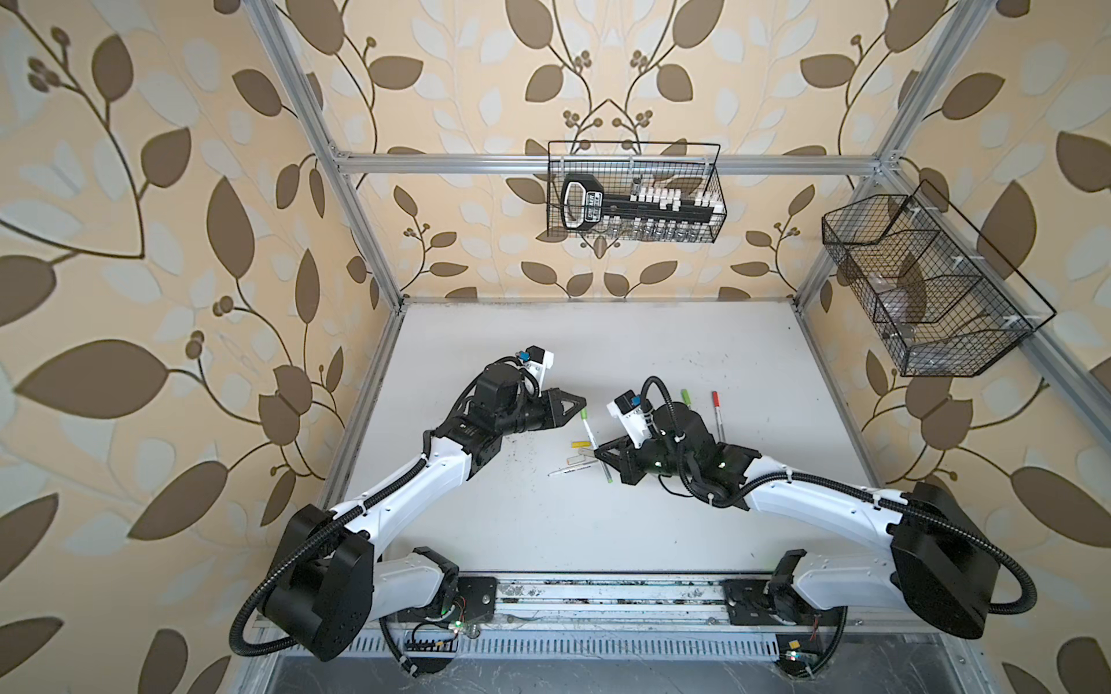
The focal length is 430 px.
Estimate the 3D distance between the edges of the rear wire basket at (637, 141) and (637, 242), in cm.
23.2
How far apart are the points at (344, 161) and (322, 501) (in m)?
0.749
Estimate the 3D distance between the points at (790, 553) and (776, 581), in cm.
5.0
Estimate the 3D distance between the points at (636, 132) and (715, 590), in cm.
91.5
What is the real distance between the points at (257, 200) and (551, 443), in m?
0.732
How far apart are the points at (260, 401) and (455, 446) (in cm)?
42.6
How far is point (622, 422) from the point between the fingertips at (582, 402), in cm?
10.6
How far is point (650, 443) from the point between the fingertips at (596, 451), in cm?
12.4
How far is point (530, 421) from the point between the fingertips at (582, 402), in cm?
13.1
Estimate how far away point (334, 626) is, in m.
0.412
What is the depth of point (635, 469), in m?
0.708
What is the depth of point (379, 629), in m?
0.720
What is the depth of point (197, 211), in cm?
64.8
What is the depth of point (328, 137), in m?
0.927
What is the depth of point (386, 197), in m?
1.040
